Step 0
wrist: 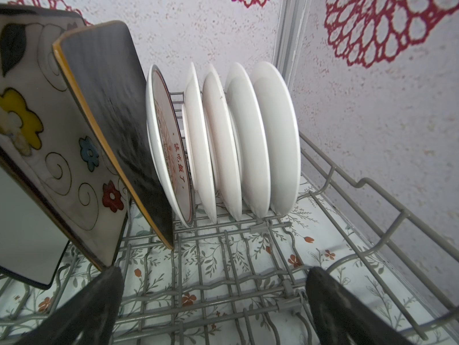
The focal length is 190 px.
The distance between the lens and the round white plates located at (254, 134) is 17cm.
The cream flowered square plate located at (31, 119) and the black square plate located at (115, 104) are 6cm apart.
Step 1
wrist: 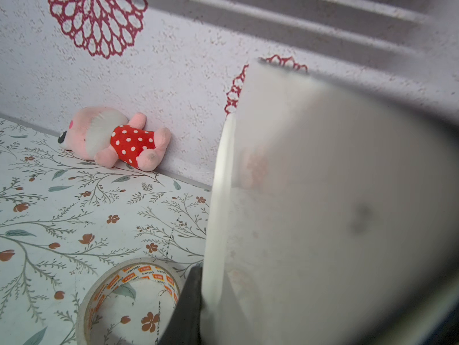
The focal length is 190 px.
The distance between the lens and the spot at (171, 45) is 34cm.
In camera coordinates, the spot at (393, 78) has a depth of 32cm.
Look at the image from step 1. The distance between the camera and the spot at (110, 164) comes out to 35cm.
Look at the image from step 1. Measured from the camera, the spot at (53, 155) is 34cm away.
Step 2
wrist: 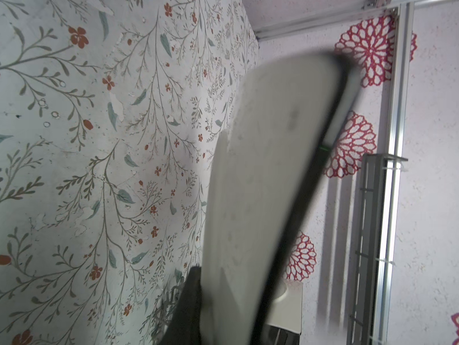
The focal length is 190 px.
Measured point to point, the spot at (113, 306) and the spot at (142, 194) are 15cm apart.
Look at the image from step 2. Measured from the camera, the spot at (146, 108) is 27cm away.
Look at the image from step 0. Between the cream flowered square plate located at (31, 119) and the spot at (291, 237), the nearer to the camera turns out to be the cream flowered square plate located at (31, 119).
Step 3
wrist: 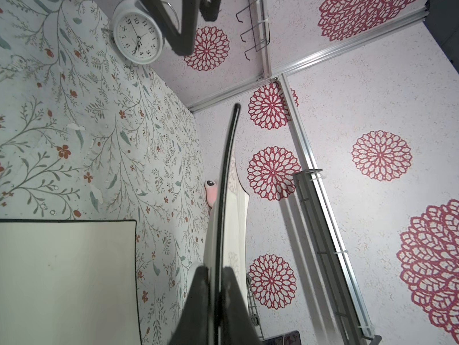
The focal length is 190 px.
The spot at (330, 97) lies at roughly 79cm from the camera.
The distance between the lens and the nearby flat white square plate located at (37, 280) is 19cm.
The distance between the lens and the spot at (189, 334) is 6cm.
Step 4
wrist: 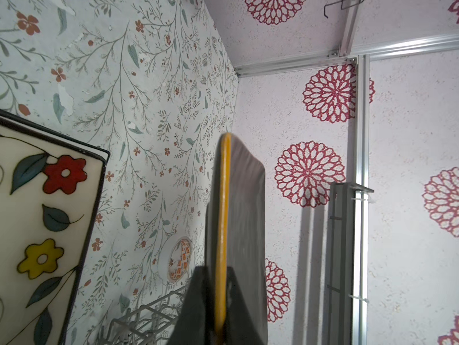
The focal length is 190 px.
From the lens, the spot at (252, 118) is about 77cm away.
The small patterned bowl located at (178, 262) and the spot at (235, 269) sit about 40cm from each other.
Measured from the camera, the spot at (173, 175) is 42cm away.
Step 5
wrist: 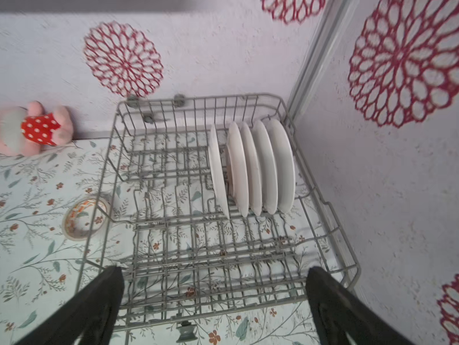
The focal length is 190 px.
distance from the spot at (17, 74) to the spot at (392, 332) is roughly 69cm
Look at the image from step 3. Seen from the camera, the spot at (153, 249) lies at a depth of 38cm.
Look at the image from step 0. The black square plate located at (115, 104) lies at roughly 15cm from the camera.
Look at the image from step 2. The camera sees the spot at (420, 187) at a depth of 56cm.
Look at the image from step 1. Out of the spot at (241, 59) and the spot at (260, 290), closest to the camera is the spot at (260, 290).
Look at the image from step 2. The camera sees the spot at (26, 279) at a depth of 16cm.
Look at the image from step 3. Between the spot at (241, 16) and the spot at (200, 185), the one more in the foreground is the spot at (241, 16).
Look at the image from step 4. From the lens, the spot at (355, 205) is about 57cm away.
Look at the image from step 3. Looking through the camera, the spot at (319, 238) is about 62cm away.
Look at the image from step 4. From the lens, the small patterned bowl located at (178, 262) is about 46cm away.
